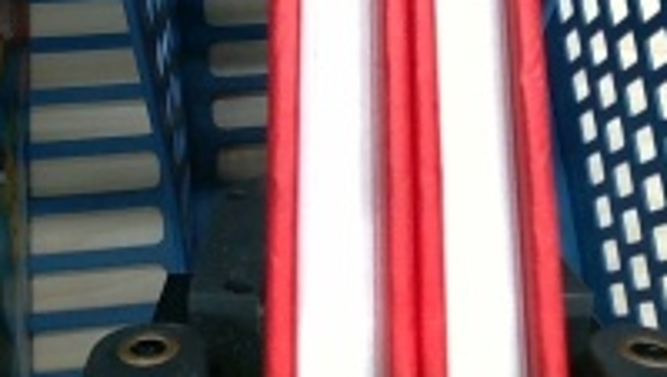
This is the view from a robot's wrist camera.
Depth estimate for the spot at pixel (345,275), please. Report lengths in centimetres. 7.3 cm
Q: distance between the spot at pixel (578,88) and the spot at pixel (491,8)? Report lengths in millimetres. 244 mm
